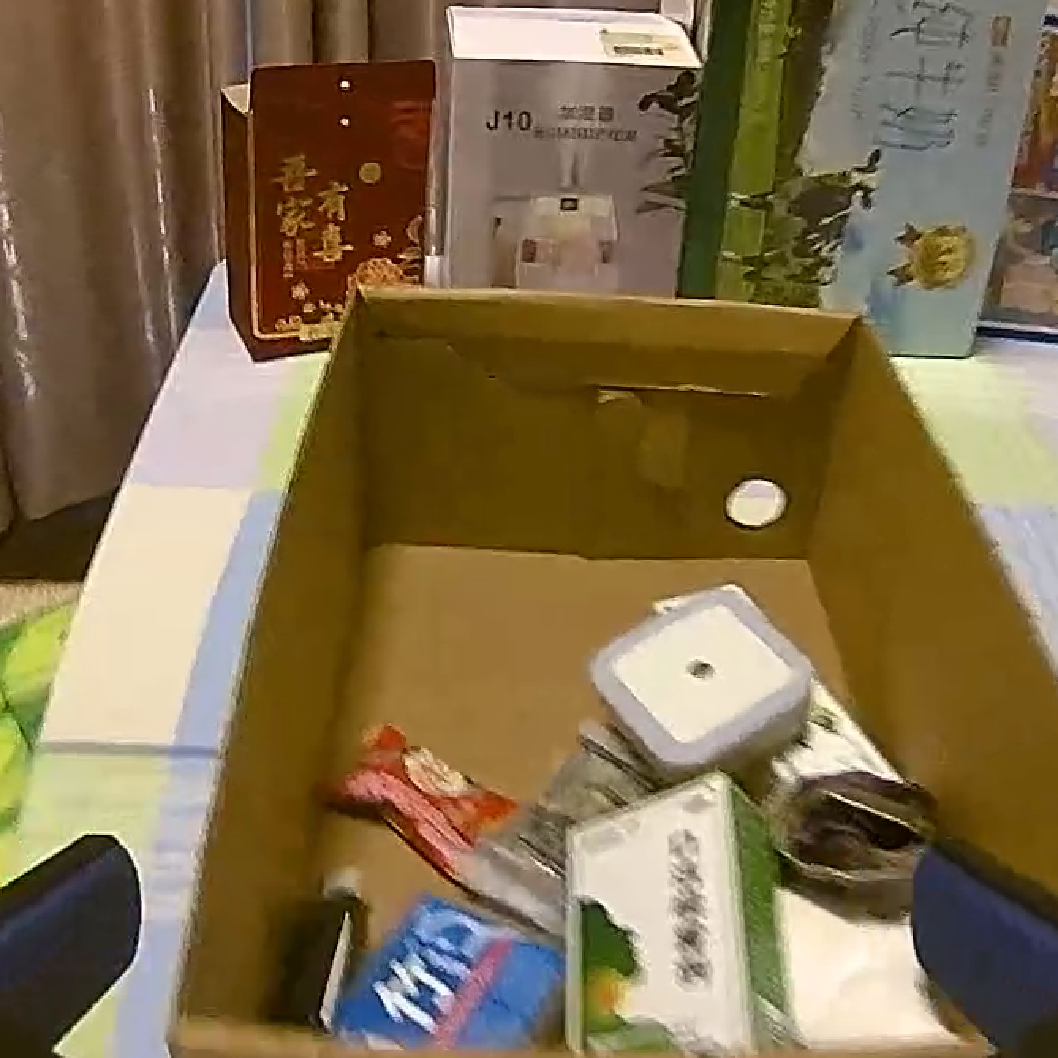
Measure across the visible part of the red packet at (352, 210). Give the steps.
Actual size ≈ 11.2 cm
Opposite edges: (226, 210), (426, 210)
Apparent size = 426 - 226 = 200 px
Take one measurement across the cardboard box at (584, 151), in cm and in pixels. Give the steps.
Actual size ≈ 13.7 cm
Opposite edges: (439, 143), (689, 157)
Apparent size = sqrt((689 - 439)^2 + (157 - 143)^2) = 250 px
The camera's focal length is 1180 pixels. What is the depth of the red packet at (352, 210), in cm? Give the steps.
Depth = focal length * actual size / apparent size = 1180 * 11.2 / 200 = 66.1 cm
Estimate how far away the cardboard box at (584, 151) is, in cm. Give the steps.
Depth = focal length * actual size / apparent size = 1180 * 13.7 / 250 = 64.7 cm
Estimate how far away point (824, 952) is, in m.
0.322
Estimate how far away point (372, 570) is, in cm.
51.9
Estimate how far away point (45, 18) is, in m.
1.359
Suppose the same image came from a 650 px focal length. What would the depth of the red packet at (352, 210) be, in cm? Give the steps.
Depth = focal length * actual size / apparent size = 650 * 11.2 / 200 = 36.4 cm
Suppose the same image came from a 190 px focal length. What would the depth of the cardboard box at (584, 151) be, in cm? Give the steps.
Depth = focal length * actual size / apparent size = 190 * 13.7 / 250 = 10.4 cm
